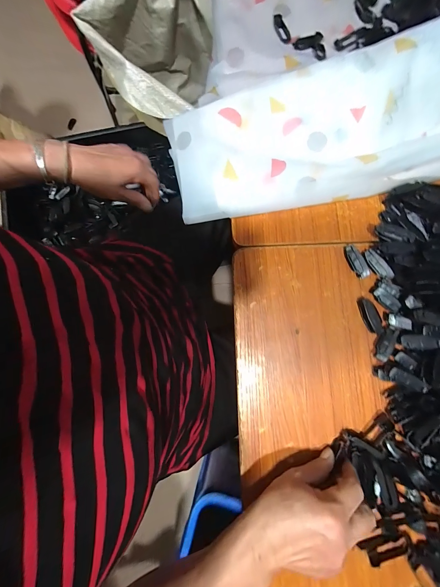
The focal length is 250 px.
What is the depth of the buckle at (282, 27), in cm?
43.7
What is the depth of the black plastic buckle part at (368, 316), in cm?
33.7
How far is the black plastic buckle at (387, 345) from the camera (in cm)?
32.9
